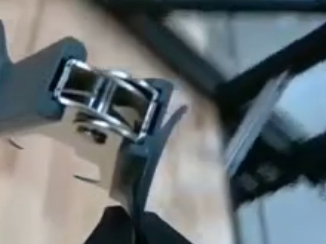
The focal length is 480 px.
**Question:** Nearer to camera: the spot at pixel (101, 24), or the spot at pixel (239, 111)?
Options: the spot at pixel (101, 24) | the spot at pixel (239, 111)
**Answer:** the spot at pixel (101, 24)

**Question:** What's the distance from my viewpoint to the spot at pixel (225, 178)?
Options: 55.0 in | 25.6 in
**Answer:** 25.6 in

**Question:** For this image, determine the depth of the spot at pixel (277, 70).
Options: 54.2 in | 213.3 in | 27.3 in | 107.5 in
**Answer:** 27.3 in

